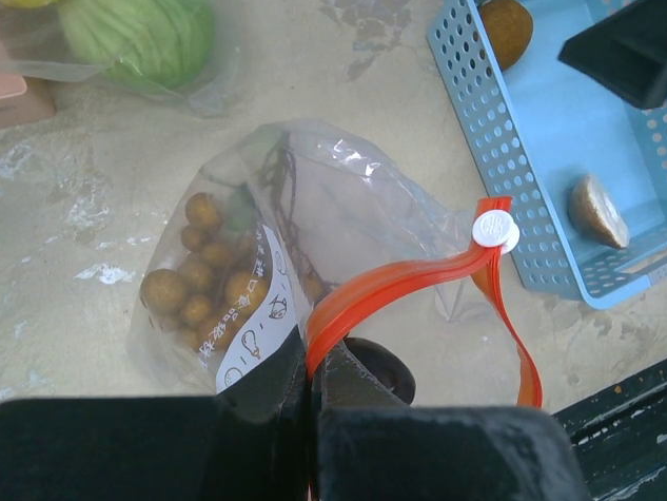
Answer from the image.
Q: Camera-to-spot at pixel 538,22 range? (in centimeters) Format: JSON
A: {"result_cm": 41.1}
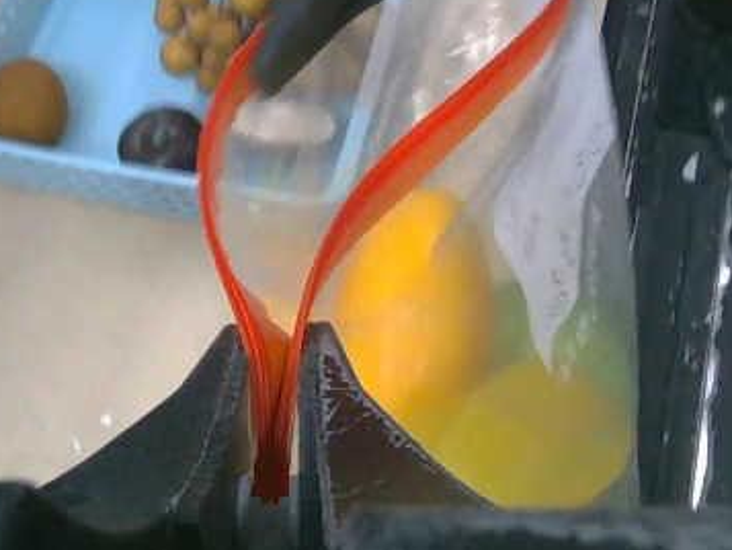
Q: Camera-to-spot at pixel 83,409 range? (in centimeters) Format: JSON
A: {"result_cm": 47.9}
